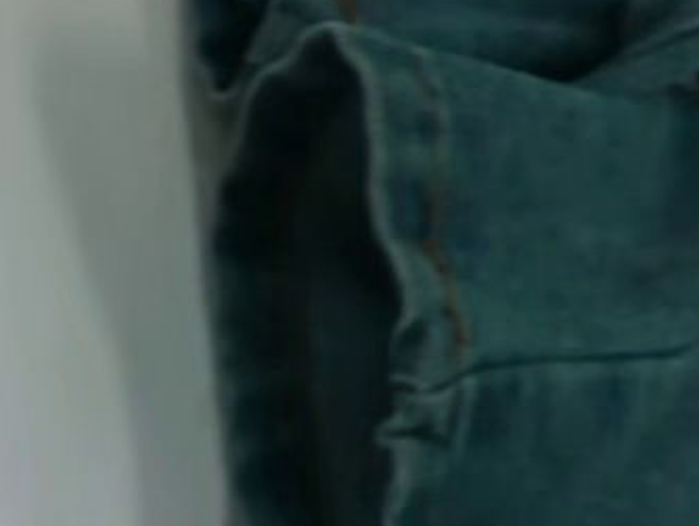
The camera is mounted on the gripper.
nearer to lens (the surface at (584, 374) / the surface at (168, 524)) - the surface at (168, 524)
camera range to the surface at (587, 273) - 224 mm
depth of the surface at (118, 30) - 203 mm
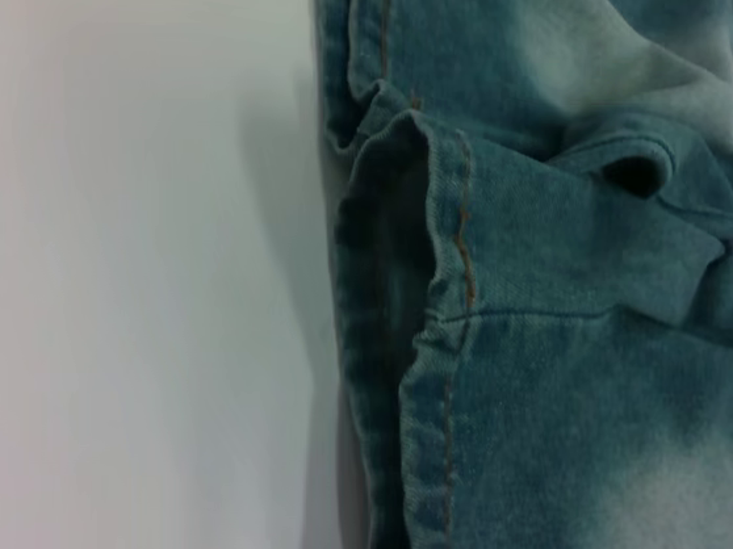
nearer to lens (the surface at (683, 96) / the surface at (620, 524)) - the surface at (620, 524)
camera range to the surface at (491, 252) - 224 mm
depth of the surface at (170, 410) - 175 mm
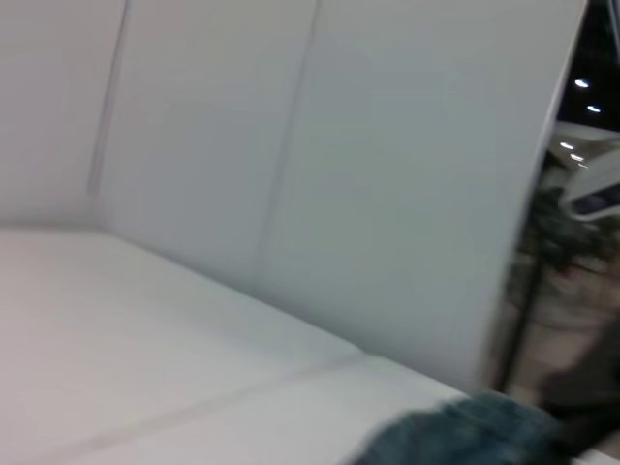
nearer to lens (the surface at (16, 215) / the surface at (476, 382)) - the surface at (476, 382)
camera range to the surface at (225, 387) - 602 mm
depth of the surface at (524, 188) - 787 mm
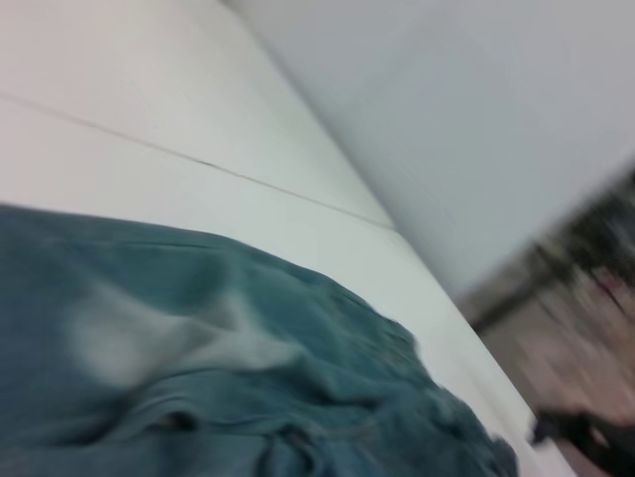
nearer to lens (the surface at (366, 448) / the surface at (412, 130)) - the surface at (366, 448)
camera range to the surface at (391, 71) - 1069 mm
depth of the surface at (276, 280) - 521 mm
